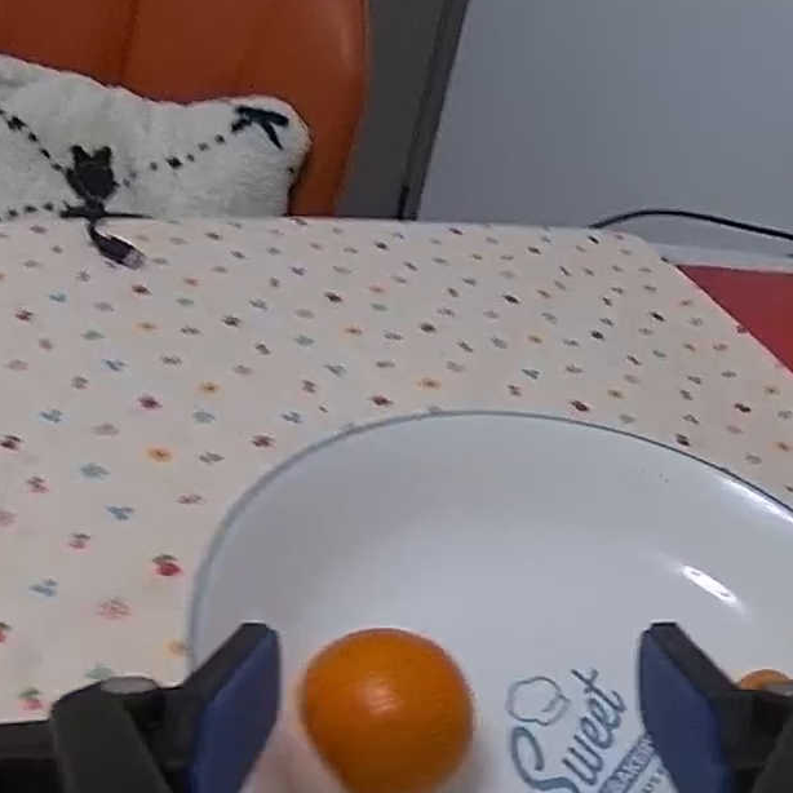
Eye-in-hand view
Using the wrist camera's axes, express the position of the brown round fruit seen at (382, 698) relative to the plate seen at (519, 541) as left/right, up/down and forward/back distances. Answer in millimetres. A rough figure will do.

35 millimetres to the left; 21 millimetres down; 100 millimetres back.

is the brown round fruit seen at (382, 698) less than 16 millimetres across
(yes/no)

No.

